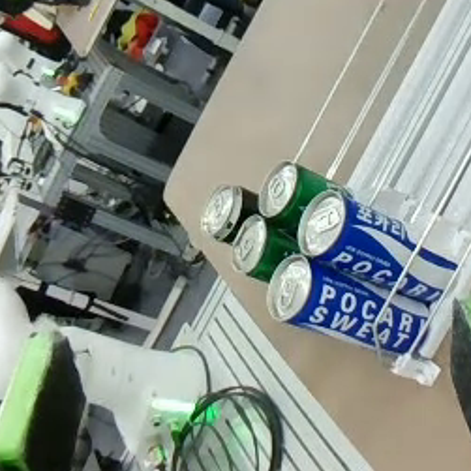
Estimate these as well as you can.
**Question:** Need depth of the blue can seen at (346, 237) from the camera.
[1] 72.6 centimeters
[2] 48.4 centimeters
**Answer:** 2

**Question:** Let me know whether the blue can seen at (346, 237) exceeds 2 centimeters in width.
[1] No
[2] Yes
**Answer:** 2

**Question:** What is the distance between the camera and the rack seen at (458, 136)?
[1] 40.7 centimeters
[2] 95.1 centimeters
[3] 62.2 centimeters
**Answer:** 3

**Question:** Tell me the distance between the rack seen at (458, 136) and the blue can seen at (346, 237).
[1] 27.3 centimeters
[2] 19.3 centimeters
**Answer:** 2

